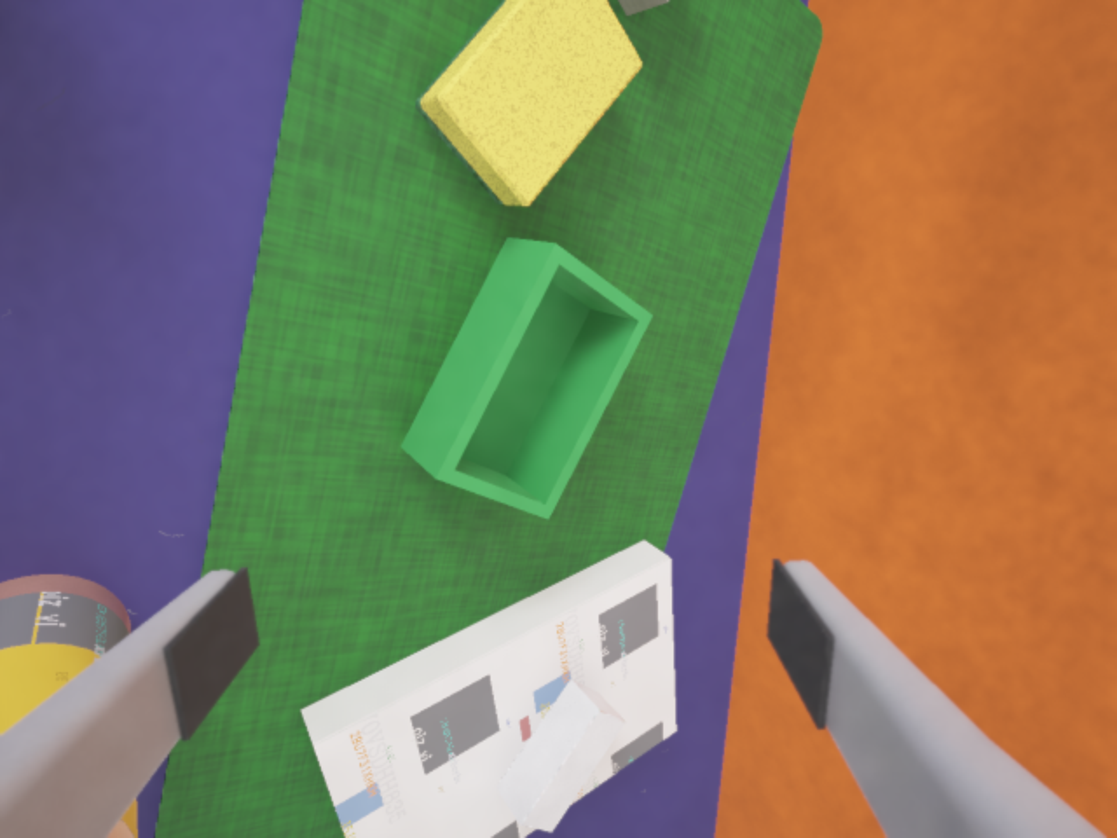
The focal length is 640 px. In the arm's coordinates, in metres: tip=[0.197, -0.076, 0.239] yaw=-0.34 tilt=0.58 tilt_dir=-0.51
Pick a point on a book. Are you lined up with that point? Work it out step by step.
Book: at (493, 697)
Spot straight below the gripper: (291, 370)
Error right in the picture: about 0.078 m
Error up in the picture: about -0.212 m
Picture right, in the arm's axes = (cos(yaw), sin(yaw)) = (cos(-0.34), sin(-0.34)) = (0.943, -0.333)
Picture up, in the arm's axes = (-sin(yaw), cos(yaw)) = (0.333, 0.943)
Move = error right * picture right + error up * picture up = 0.078 * (0.943, -0.333) + (-0.212) * (0.333, 0.943) = (0.003, -0.226) m
Target = tip + move = (0.197, -0.076) + (0.003, -0.226) = (0.200, -0.302) m
Length of the move = sqrt(0.003^2 + (-0.226)^2) = 0.226 m
Lined up (within 0.02 m)? 0.226 >= 0.02, so no
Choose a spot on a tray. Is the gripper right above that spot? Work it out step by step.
Tray: at (536, 381)
Spot straight below the gripper: (291, 370)
Error right in the picture: about 0.130 m
Error up in the picture: about -0.028 m
Picture right, in the arm's axes = (cos(yaw), sin(yaw)) = (cos(-0.34), sin(-0.34)) = (0.943, -0.333)
Picture up, in the arm's axes = (-sin(yaw), cos(yaw)) = (0.333, 0.943)
Move = error right * picture right + error up * picture up = 0.130 * (0.943, -0.333) + (-0.028) * (0.333, 0.943) = (0.113, -0.070) m
Target = tip + move = (0.197, -0.076) + (0.113, -0.070) = (0.310, -0.146) m
Length of the move = sqrt(0.113^2 + (-0.070)^2) = 0.133 m
Lined up (within 0.02 m)? 0.133 >= 0.02, so no
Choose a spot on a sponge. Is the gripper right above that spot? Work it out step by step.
Sponge: at (529, 91)
Spot straight below the gripper: (291, 370)
Error right in the picture: about 0.115 m
Error up in the picture: about 0.118 m
Picture right, in the arm's axes = (cos(yaw), sin(yaw)) = (cos(-0.34), sin(-0.34)) = (0.943, -0.333)
Picture up, in the arm's axes = (-sin(yaw), cos(yaw)) = (0.333, 0.943)
Move = error right * picture right + error up * picture up = 0.115 * (0.943, -0.333) + 0.118 * (0.333, 0.943) = (0.148, 0.073) m
Target = tip + move = (0.197, -0.076) + (0.148, 0.073) = (0.345, -0.003) m
Length of the move = sqrt(0.148^2 + 0.073^2) = 0.165 m
Lined up (within 0.02 m)? 0.165 >= 0.02, so no
